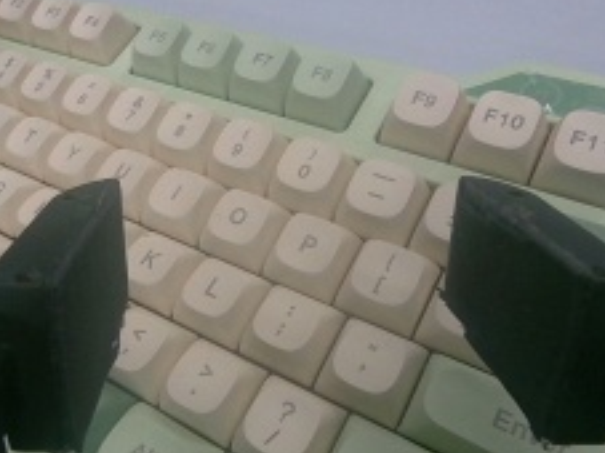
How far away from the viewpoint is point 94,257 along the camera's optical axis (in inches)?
3.16

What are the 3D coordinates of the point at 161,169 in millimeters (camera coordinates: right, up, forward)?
(-38, 15, 152)

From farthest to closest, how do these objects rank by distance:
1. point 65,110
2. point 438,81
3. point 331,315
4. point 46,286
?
1. point 65,110
2. point 438,81
3. point 331,315
4. point 46,286

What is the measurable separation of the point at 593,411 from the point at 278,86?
0.361 ft

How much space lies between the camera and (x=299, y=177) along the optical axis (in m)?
0.140

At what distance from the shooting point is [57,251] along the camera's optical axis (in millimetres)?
73

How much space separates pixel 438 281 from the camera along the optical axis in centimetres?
12.6

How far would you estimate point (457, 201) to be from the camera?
9.4 cm

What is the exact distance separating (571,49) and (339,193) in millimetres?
117

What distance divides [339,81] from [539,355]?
94 mm

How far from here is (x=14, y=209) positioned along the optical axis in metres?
0.150

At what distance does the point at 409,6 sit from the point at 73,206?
0.181m

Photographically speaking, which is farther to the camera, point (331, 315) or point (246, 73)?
point (246, 73)

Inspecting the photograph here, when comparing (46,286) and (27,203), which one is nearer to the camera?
(46,286)

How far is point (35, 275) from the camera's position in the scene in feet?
0.221

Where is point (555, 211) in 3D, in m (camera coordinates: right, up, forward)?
(0.036, 0.002, 0.087)

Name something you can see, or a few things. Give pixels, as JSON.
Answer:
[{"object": "sage enter key", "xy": [515, 417]}]

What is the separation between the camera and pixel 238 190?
143 mm
